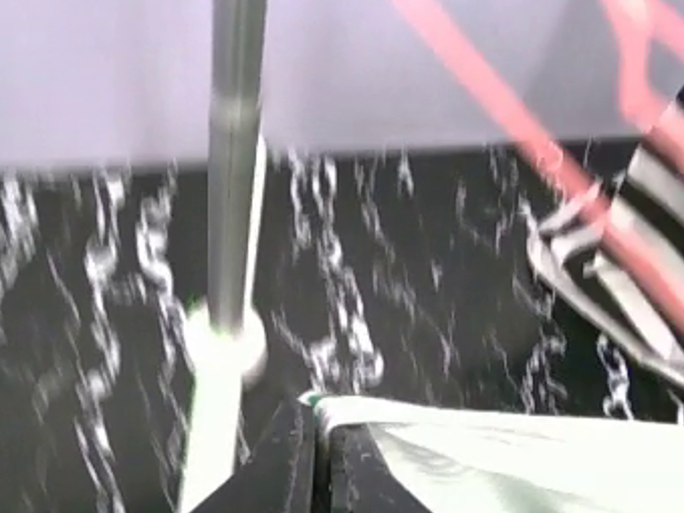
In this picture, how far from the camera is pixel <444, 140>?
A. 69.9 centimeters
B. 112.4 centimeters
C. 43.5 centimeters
A
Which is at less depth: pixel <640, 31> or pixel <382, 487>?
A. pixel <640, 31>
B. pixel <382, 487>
B
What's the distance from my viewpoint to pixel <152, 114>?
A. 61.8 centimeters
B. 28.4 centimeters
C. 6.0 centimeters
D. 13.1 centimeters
A
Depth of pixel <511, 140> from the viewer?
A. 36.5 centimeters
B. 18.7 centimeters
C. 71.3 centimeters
C
